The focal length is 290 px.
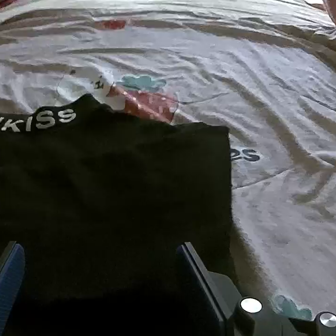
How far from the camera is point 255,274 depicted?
0.167 m

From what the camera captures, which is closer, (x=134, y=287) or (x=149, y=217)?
(x=134, y=287)

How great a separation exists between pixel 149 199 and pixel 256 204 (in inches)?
3.41

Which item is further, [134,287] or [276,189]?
[276,189]

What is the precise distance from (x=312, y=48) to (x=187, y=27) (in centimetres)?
23.4

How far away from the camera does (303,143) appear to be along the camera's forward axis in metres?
0.271

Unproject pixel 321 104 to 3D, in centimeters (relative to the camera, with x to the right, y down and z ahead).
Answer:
(20.0, -7.9, 32.6)

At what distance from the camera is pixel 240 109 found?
1.021ft

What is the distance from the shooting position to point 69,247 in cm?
17.9

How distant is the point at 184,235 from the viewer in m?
0.187

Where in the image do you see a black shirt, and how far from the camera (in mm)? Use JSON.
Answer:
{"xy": [78, 186], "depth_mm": 219}

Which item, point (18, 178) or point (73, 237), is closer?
point (73, 237)

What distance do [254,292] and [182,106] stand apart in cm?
20.9

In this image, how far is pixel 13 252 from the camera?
3.75 inches

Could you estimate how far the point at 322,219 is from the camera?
0.697 feet

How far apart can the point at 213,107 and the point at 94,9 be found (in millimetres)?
449

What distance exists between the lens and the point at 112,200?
8.26 inches

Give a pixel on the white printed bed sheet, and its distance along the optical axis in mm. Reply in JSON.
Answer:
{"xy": [290, 102], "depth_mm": 323}

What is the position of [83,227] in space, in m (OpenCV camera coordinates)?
(-0.058, 0.042, 0.193)
